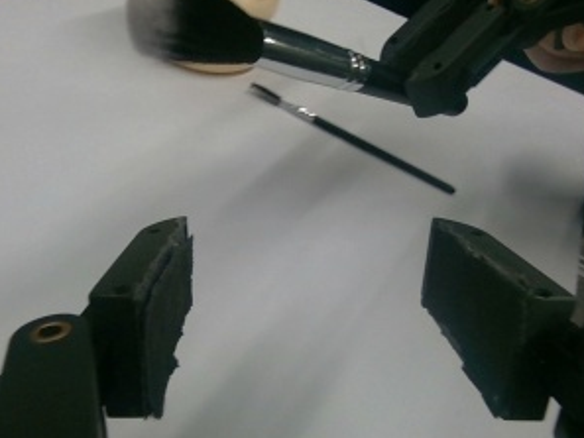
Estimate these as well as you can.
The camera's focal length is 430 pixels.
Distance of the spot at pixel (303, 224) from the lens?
249 millimetres

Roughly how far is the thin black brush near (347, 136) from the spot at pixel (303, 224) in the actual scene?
98 millimetres

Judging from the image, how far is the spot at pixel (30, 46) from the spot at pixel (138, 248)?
304 millimetres

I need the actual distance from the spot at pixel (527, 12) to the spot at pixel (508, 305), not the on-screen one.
121 millimetres

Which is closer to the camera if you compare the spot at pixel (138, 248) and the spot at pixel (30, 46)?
the spot at pixel (138, 248)

